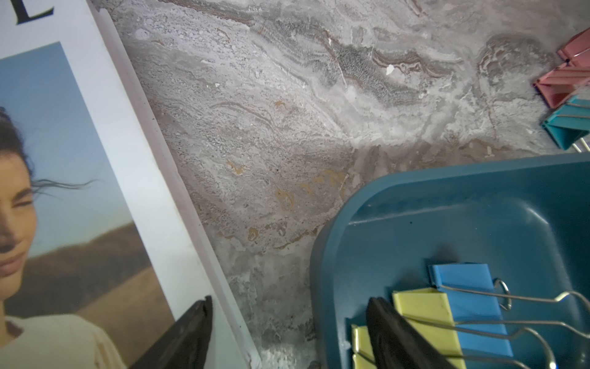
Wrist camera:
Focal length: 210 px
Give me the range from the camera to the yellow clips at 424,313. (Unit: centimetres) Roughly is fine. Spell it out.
Thirteen centimetres.
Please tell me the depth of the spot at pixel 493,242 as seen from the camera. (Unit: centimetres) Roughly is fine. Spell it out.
Seventeen centimetres.
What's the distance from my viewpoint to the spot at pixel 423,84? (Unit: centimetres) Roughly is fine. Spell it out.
Nineteen centimetres.
